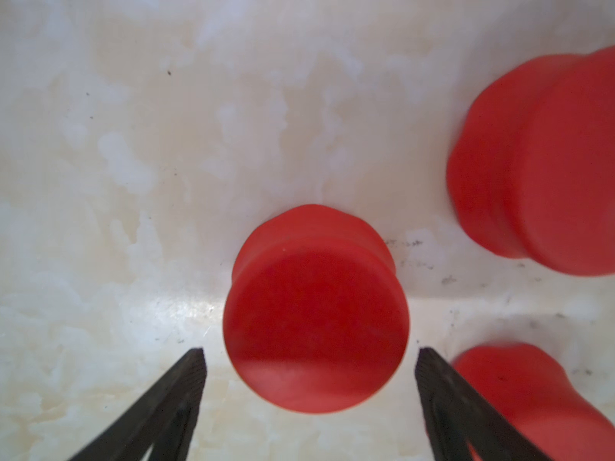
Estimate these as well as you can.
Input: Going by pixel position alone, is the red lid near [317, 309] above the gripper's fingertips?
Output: Yes
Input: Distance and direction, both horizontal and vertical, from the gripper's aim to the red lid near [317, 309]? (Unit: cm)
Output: Right by 0.2 cm, up by 2.6 cm
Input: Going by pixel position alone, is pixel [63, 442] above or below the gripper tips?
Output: Below
